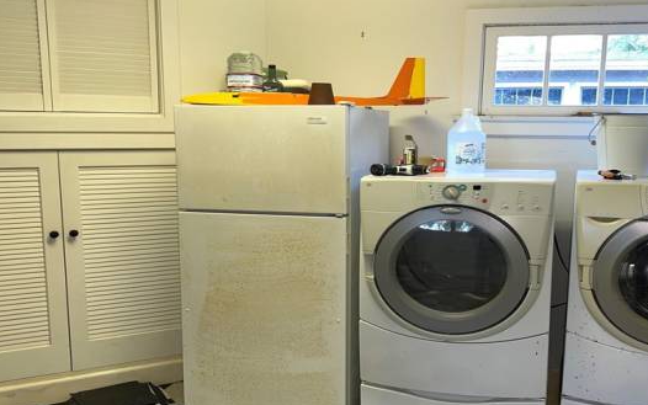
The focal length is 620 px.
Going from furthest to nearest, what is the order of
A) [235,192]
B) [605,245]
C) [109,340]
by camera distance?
[109,340] > [235,192] > [605,245]

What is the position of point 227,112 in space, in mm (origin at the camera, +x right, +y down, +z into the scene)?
(-357, -333, 2341)

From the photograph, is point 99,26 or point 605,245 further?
point 99,26

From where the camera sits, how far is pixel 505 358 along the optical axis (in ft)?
6.81

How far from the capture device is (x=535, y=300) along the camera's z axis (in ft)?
6.67

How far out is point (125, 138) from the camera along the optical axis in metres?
2.73

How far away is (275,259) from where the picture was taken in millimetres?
2365

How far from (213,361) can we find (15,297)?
90 centimetres

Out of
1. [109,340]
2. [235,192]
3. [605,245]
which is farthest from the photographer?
[109,340]

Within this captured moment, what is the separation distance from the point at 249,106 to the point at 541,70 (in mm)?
1314

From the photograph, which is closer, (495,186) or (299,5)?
(495,186)

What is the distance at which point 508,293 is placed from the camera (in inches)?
80.1

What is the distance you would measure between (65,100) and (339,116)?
121cm

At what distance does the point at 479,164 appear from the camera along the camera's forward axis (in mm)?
2319

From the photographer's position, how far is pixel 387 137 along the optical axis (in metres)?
2.82

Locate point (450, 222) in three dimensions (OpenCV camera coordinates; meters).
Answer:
(0.43, 0.07, 2.08)

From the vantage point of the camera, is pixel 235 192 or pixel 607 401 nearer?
pixel 607 401

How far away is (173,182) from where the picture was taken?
283 centimetres

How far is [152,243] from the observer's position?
2.85m

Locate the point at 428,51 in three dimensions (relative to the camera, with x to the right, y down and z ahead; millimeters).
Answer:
(475, -687, 2831)

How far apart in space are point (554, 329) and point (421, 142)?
40.3 inches

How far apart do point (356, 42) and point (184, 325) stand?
1.50 meters

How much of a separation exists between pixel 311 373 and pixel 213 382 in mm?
414
